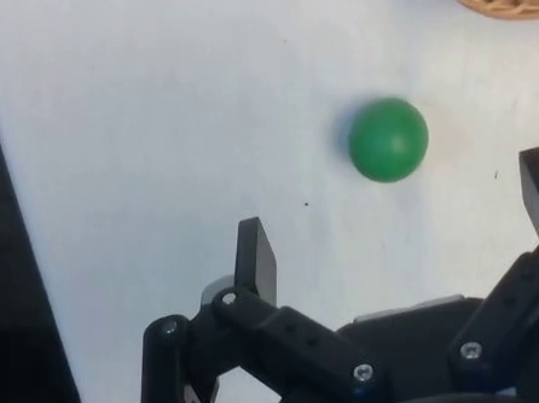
How much is the width of the green ball at (389, 132), in cm?
4.0
Estimate the distance from the camera to the green ball at (389, 132). Use cm.
37.8
